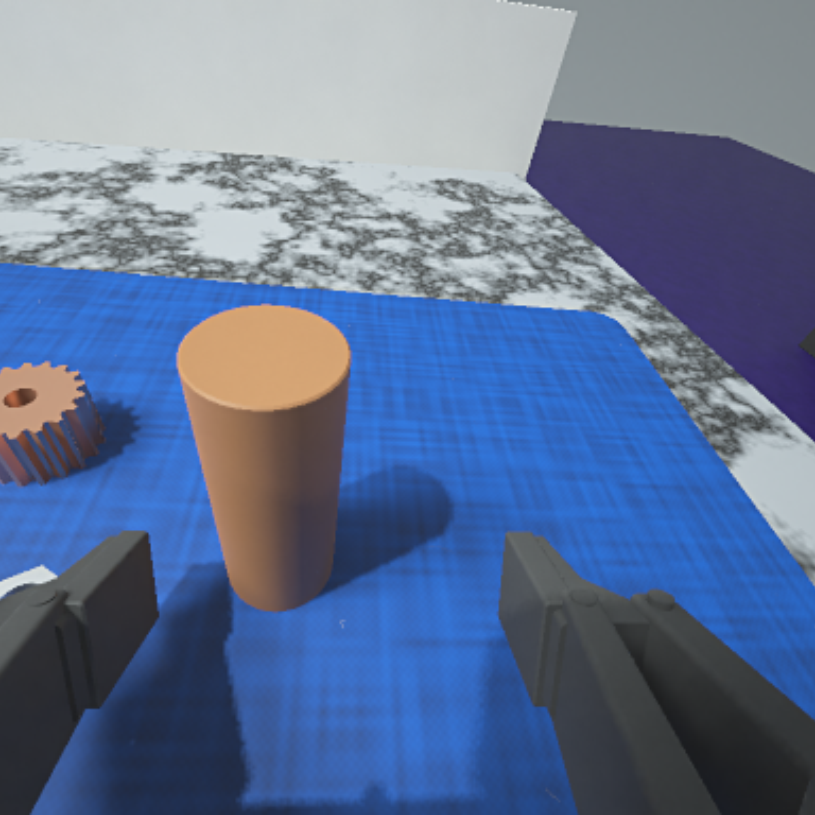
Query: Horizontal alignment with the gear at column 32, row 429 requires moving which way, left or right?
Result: To center on the gear at column 32, row 429, the arm must translate left.
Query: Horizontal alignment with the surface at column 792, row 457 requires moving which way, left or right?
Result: To center on the surface at column 792, row 457, the arm must translate right.
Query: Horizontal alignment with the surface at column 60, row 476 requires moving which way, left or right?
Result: To center on the surface at column 60, row 476, the arm must translate left.
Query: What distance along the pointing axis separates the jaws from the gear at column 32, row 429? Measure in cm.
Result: Depth-wise, along the approach, the gear at column 32, row 429 lies in front of the fingers by 3.3 cm.
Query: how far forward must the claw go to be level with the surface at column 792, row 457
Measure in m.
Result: Projected onto the approach axis, the distance from the fingertips to the surface at column 792, row 457 comes to 0.088 m.
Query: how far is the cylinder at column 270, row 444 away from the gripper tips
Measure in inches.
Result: Distance from the claw tips to the cylinder at column 270, row 444 is estimated at 2.0 in.
